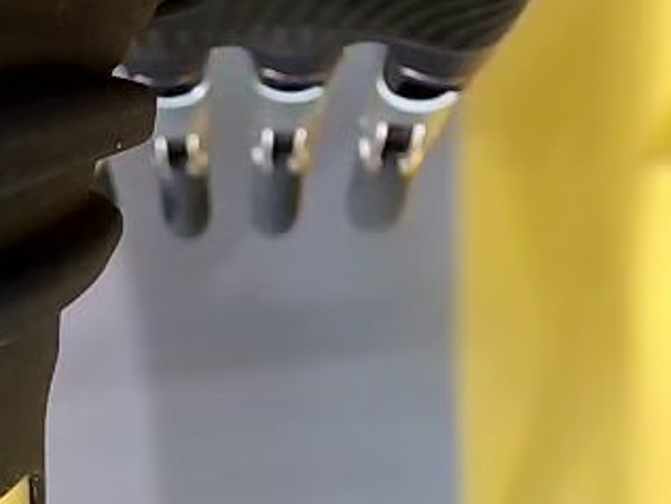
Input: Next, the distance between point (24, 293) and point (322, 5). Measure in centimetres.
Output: That's roughly 5.2cm.
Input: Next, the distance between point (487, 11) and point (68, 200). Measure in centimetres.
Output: That's roughly 5.9cm.
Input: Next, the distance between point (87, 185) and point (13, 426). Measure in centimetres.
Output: That's roughly 2.9cm.
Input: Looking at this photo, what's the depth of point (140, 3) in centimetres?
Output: Depth: 6.2cm.
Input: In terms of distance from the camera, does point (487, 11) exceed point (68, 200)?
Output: yes
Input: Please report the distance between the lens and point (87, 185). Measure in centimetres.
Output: 6.8cm or so.
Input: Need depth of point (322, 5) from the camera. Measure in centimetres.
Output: Roughly 8.4cm from the viewpoint.
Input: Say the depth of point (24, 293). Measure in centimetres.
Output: Close to 5.8cm.
